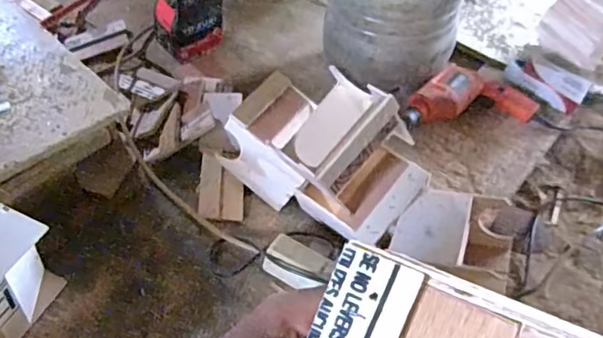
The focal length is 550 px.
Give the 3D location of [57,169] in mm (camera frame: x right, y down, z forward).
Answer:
(-349, 0, 765)

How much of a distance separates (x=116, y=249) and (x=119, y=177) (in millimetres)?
155

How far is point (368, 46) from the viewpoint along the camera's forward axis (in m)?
1.00

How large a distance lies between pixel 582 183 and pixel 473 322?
948 mm

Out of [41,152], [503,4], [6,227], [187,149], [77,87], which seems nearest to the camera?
[6,227]

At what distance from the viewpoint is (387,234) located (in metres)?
0.80

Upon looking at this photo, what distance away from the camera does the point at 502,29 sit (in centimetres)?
131.1

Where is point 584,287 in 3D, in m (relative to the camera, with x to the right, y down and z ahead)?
(0.433, 0.185, 0.895)

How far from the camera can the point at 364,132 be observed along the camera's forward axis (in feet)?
2.31

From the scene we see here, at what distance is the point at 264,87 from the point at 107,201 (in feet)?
1.03

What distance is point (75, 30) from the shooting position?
1220mm

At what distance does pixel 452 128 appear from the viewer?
104.2 centimetres

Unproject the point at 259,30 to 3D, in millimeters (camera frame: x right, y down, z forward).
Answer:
(-94, -298, 1219)

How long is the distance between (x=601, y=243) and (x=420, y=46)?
43.8 centimetres

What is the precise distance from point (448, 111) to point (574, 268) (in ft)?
1.10

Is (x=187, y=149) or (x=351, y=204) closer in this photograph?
(x=351, y=204)

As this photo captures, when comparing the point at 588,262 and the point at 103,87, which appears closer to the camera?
the point at 103,87

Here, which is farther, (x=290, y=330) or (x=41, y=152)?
(x=41, y=152)

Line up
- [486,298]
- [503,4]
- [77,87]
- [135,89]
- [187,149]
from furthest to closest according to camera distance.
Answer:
[503,4], [135,89], [187,149], [77,87], [486,298]

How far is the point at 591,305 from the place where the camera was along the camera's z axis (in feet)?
2.87

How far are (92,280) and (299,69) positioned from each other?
0.60 m

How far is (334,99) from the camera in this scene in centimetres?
80.1

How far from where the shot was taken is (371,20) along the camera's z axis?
3.165 ft
